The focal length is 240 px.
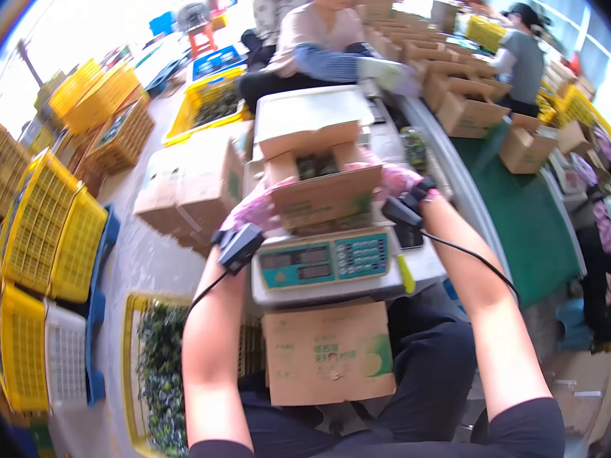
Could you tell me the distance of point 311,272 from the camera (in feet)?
1.68

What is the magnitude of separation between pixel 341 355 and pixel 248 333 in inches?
12.90

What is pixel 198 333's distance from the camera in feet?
0.81

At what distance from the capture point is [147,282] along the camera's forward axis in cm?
99.5

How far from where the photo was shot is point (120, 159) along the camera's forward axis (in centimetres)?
129.5

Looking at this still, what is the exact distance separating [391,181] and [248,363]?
0.63m

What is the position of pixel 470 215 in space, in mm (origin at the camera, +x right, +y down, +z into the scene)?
(447, -41, 527)

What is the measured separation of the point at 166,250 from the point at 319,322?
34.48 inches

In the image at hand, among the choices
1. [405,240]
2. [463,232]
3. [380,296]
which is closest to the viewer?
[463,232]

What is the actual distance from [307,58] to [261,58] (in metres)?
1.20

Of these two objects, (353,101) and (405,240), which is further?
(353,101)

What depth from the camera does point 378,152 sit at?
714mm

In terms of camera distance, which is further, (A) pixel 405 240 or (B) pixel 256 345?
(B) pixel 256 345

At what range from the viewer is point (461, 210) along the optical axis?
1.829 ft

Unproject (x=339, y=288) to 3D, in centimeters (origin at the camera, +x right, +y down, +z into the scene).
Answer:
(7.9, 13.7, 53.2)

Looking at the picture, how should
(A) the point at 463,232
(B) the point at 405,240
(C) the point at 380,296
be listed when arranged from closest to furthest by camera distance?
(A) the point at 463,232
(B) the point at 405,240
(C) the point at 380,296

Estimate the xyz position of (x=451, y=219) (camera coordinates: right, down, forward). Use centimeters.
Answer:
(21.4, -1.6, 29.9)

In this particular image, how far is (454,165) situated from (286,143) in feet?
1.69

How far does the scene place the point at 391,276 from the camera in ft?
1.75

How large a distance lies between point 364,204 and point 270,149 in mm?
210

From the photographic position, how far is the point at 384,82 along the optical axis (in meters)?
0.61

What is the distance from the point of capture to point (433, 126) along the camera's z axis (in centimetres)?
65.7
